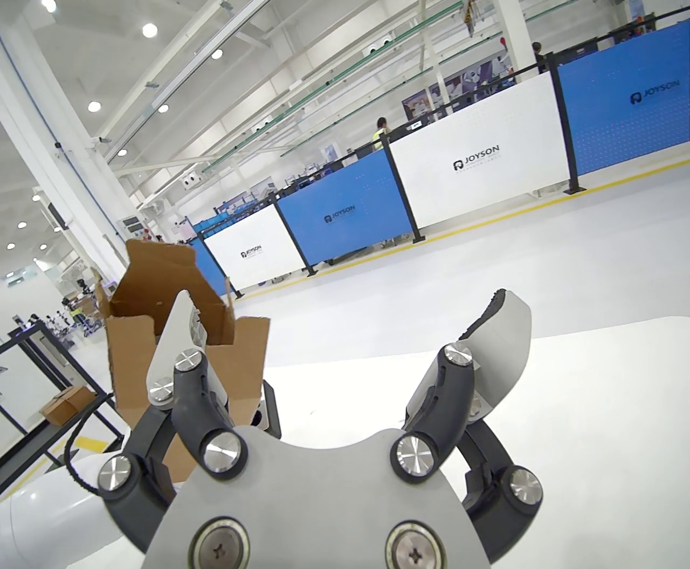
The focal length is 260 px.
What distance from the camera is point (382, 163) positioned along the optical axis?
2.540 m

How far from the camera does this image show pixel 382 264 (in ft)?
8.919

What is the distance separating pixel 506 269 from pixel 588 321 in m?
0.646

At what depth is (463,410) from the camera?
6.5 centimetres

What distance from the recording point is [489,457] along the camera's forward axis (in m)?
0.073

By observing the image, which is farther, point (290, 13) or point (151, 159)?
point (151, 159)

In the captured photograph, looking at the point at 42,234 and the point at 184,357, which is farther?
the point at 42,234

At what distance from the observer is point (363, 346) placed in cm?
169.6

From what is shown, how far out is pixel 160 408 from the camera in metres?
0.084

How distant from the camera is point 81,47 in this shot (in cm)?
266.7

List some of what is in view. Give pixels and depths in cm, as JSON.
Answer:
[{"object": "carton", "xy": [156, 290], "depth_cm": 18.0}]

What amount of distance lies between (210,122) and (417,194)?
13.172 ft

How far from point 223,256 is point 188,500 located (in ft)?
12.826

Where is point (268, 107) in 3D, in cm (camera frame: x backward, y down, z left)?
(-452.5, -309.1, 105.7)

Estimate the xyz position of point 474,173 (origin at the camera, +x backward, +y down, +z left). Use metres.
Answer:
(-2.317, -0.993, -1.386)

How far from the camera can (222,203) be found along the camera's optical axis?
4885 millimetres

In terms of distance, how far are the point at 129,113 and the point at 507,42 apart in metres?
4.892

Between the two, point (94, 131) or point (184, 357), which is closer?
point (184, 357)
